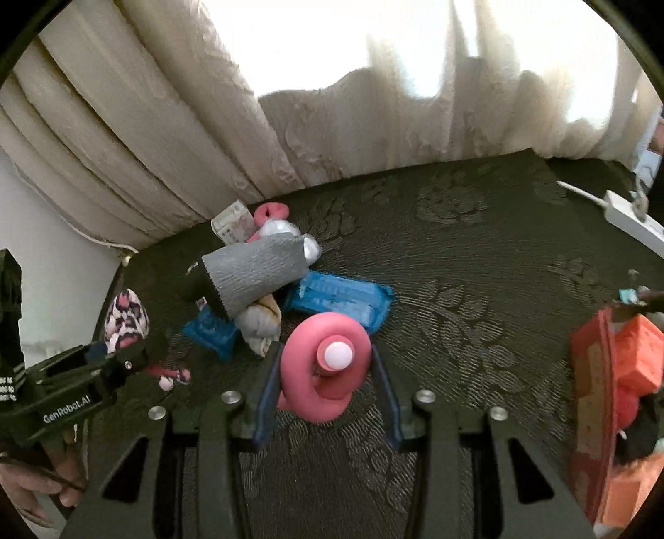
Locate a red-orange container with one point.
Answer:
(621, 379)

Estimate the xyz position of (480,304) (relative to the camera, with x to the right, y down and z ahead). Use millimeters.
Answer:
(136, 19, 197)

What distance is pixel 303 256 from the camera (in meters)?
0.229

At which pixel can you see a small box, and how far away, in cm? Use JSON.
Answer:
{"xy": [232, 224], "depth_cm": 30.2}

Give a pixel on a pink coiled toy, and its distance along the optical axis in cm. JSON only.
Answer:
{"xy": [325, 365], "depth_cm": 9.7}

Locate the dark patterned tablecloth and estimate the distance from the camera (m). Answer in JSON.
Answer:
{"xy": [477, 257], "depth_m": 0.219}

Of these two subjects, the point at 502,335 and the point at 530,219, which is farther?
the point at 530,219

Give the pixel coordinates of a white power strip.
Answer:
[631,220]

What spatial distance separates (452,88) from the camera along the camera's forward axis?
19.1 centimetres

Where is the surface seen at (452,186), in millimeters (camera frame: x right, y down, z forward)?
(155, -119, 273)

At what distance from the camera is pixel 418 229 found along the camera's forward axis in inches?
10.18

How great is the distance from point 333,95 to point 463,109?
0.544 ft

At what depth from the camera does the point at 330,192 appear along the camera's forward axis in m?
0.339

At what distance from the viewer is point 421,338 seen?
0.201 metres

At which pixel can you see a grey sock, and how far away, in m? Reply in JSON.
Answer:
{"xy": [257, 270], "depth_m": 0.202}

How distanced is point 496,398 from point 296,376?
0.537ft

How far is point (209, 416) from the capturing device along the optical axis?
6.3 cm

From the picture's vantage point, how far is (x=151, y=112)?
0.200 metres

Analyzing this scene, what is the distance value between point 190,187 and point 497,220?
417 mm

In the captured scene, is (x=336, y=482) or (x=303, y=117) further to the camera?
(x=303, y=117)

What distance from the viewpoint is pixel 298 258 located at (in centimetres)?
22.3

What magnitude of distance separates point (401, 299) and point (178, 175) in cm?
34.3

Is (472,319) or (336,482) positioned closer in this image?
(336,482)
